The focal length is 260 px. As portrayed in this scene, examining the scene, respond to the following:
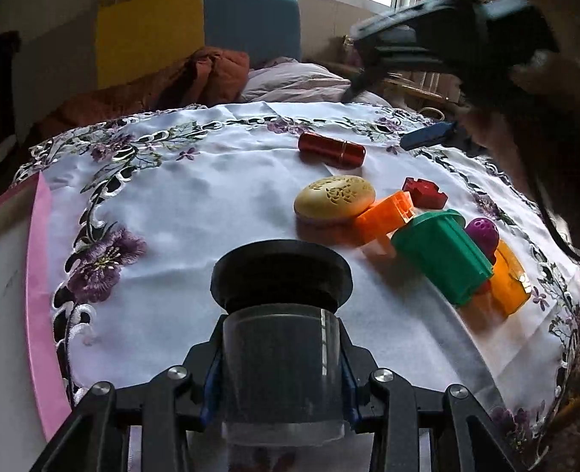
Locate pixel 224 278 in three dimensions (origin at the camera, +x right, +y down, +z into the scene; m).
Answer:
(-0.024, 0.016, 0.094)

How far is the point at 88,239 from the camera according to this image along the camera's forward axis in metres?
0.146

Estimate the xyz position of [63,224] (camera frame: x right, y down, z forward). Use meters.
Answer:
(-0.190, -0.015, 0.161)

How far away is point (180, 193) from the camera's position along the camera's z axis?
194 millimetres

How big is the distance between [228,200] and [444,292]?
166 mm

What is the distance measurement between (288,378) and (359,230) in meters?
0.125

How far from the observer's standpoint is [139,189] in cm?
19.3

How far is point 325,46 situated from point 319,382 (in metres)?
1.480

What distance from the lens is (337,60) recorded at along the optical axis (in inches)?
46.22

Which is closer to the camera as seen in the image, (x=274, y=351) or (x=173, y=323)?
(x=274, y=351)

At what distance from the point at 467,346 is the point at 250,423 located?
129mm

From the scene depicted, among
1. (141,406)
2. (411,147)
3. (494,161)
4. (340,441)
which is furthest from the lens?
(494,161)

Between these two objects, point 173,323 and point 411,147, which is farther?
point 411,147

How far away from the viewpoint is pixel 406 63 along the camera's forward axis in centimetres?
13.0

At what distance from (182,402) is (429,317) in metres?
0.135

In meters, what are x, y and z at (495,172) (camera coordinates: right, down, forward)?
(0.398, -0.131, 0.381)

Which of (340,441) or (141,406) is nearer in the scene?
(141,406)

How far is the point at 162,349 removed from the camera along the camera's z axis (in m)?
0.103

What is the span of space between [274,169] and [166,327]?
0.562ft

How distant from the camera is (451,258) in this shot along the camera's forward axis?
14.3cm

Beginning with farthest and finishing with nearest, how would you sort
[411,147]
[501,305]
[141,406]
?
[411,147] → [501,305] → [141,406]

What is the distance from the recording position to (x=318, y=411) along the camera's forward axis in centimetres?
6.6

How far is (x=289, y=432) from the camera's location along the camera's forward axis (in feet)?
0.200
